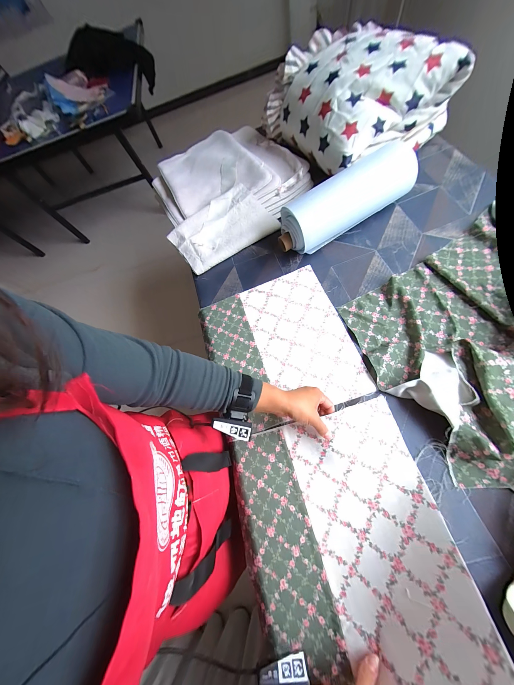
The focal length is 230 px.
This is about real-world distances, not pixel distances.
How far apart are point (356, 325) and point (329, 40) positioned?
88.6 centimetres

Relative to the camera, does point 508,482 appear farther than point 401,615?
Yes

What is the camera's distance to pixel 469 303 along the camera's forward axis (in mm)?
510

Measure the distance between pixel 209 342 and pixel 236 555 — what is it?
1.883 ft

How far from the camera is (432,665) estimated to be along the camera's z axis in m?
0.285

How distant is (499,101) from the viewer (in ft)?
2.523

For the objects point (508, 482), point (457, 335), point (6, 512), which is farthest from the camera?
point (457, 335)

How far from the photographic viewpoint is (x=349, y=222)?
1.994 ft

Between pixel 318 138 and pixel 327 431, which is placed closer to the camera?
pixel 327 431

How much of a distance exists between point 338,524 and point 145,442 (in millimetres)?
392

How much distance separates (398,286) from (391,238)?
17.3cm

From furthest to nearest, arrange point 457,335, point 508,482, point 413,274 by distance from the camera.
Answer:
point 413,274, point 457,335, point 508,482

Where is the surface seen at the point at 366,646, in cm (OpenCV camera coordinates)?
(16.1, 44.7, 33.5)

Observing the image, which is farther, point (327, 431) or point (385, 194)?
point (385, 194)

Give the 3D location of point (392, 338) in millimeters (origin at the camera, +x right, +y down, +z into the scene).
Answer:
(305, -9, 513)

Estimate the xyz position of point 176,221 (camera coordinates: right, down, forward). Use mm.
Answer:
(-269, -404, 760)

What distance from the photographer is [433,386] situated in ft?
1.397

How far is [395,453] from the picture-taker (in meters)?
0.420

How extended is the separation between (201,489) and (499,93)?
1.436m

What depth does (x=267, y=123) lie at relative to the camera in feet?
2.527

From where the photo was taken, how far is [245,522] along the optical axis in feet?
1.470

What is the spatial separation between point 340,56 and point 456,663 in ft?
4.004

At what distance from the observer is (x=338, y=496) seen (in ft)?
1.398
